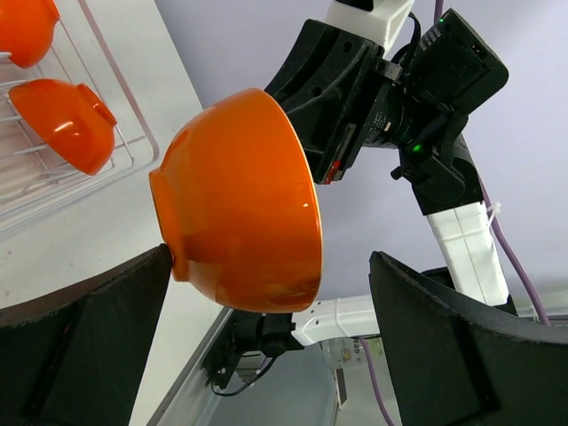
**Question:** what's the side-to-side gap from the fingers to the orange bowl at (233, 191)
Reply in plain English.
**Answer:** Around 1.3 cm left.

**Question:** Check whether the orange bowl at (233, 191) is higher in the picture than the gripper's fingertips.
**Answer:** Yes.

